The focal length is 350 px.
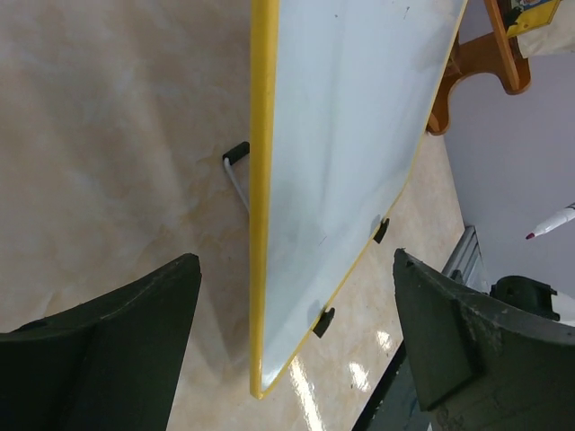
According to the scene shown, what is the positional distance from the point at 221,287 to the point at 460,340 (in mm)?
199

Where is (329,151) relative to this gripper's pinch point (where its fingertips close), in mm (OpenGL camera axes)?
(17, 51, -21)

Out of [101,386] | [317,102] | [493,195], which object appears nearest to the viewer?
[101,386]

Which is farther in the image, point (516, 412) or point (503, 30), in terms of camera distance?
point (503, 30)

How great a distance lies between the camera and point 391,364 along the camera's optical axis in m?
0.452

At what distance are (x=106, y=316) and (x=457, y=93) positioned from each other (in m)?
0.860

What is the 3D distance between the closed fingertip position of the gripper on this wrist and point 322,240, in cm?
7.3

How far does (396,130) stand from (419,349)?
218 mm

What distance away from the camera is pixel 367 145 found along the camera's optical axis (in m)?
0.230

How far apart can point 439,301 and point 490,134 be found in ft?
2.634

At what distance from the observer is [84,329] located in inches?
2.82

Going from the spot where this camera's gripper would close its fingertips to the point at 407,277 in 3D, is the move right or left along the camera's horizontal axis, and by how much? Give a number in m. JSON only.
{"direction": "right", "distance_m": 0.041}

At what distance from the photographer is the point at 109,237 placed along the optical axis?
0.203 meters

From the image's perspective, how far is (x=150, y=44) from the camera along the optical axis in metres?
0.240

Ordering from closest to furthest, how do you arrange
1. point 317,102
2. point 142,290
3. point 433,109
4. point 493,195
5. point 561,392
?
point 561,392, point 142,290, point 317,102, point 433,109, point 493,195

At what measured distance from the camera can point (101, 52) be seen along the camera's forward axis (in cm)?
21.4

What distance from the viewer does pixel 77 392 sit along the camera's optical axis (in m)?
0.069

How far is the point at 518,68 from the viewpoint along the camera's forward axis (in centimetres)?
58.3

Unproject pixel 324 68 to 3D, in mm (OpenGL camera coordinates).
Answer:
(12, 56, -132)

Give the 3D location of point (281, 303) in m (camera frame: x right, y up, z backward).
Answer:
(-0.006, -0.048, -0.195)

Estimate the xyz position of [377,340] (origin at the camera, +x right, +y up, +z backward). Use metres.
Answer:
(0.105, -0.153, -0.428)

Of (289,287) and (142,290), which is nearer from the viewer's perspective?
(142,290)

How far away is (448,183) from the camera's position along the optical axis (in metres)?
0.756

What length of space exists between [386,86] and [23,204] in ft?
0.692

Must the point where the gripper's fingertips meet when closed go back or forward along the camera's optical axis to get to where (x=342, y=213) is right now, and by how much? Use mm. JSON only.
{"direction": "forward", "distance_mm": 90}

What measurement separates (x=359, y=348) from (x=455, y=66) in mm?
555

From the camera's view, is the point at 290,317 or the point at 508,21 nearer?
the point at 290,317
